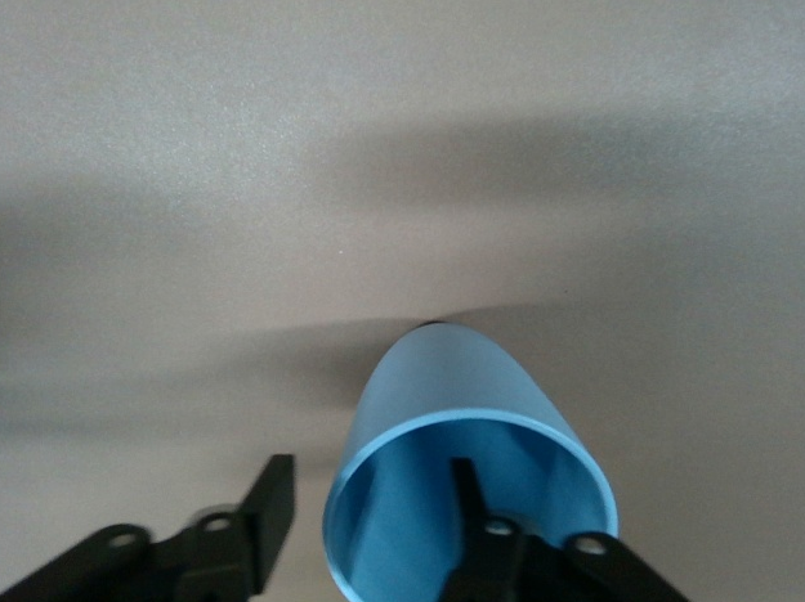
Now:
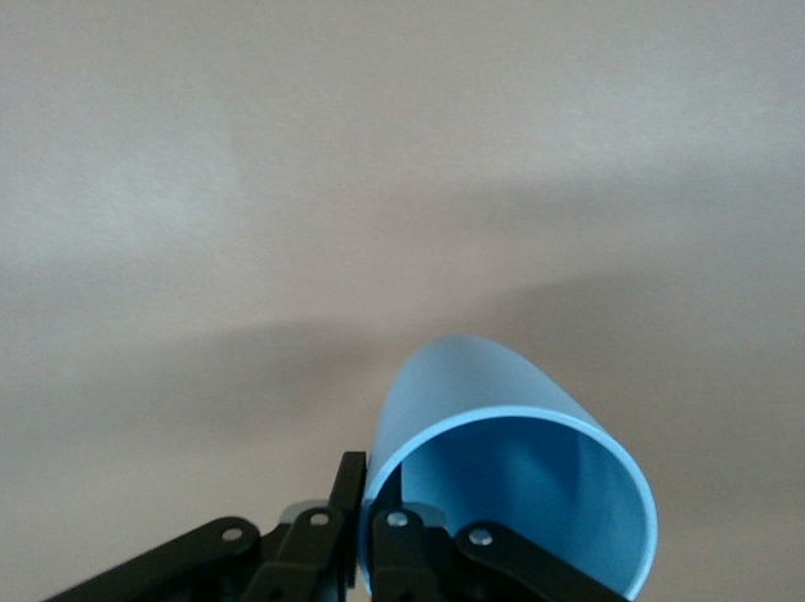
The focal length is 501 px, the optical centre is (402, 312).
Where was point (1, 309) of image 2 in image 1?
[288, 280]
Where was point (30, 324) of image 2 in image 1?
[325, 305]
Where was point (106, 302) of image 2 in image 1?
[443, 278]
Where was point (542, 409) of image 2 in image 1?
moved
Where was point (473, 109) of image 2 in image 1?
out of view
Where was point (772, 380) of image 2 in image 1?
out of view
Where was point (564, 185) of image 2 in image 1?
out of view
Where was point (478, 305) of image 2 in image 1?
out of view
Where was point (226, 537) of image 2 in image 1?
on the gripper
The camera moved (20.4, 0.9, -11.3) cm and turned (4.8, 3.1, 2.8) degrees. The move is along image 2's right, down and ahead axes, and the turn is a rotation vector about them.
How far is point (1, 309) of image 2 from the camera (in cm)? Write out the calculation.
In image 1: (288, 280)
Lens distortion: small
Corrected for the turn = (288, 280) rotated by (-4.8, -3.1, -2.8) degrees = (259, 328)
Shift in x = 259 - 1 = 258 px
Pixels from centre = 259 - 402 = -143 px
Depth = (focal length * move right - pixels from centre * move ahead) / shift = (501 * 20.4 - (-143) * (-11.3)) / 258 = (10220.4 - 1615.9) / 258 = 8604.5 / 258 = 33.4 cm
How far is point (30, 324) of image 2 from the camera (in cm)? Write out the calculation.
In image 1: (325, 305)
Lens distortion: small
Corrected for the turn = (325, 305) rotated by (-4.8, -3.1, -2.8) degrees = (298, 352)
Shift in x = 298 - 30 = 268 px
Pixels from centre = 298 - 402 = -104 px
Depth = (focal length * move right - pixels from centre * move ahead) / shift = (501 * 20.4 - (-104) * (-11.3)) / 268 = (10220.4 - 1175.2) / 268 = 9045.2 / 268 = 33.8 cm
